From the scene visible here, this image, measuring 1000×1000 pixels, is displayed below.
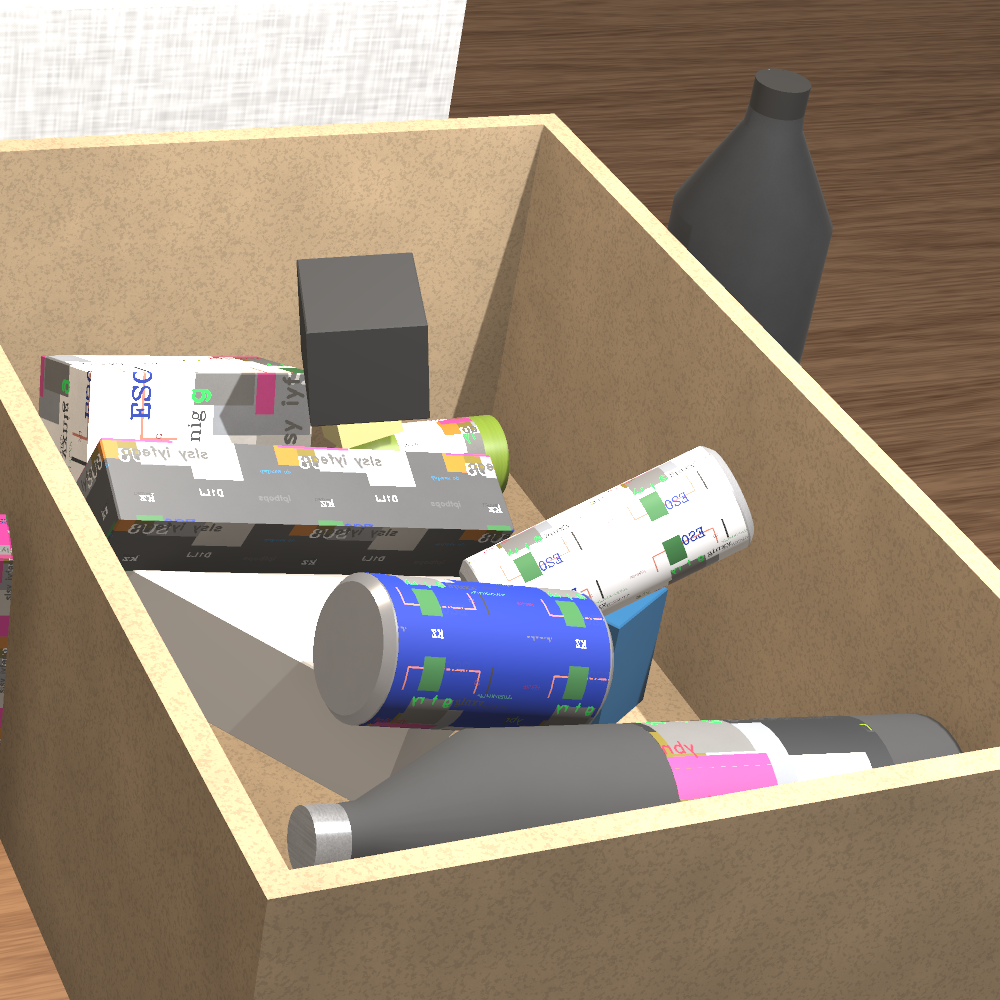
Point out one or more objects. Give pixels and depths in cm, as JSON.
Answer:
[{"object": "box", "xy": [292, 508], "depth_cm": 125.2}]

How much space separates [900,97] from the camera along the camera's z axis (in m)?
4.446

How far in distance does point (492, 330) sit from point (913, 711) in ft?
1.473

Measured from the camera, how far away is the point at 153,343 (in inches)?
60.06

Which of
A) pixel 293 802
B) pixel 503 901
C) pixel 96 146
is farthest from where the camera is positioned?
pixel 96 146

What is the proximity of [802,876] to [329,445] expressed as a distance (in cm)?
61.2

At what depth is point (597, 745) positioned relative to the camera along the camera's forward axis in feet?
3.765

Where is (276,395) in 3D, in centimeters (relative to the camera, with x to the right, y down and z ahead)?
(-11.5, -5.4, 139.7)

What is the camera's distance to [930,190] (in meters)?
4.152

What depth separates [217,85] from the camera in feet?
6.091

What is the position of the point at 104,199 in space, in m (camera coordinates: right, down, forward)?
(-0.214, -0.162, 1.461)

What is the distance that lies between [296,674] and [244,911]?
254 mm

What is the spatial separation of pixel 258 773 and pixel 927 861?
0.393 metres

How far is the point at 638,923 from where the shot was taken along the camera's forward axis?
41.40 inches

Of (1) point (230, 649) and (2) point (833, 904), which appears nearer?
(2) point (833, 904)

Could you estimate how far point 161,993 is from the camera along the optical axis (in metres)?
1.086

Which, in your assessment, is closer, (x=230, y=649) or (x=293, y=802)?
(x=230, y=649)

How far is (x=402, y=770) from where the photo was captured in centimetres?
113.4
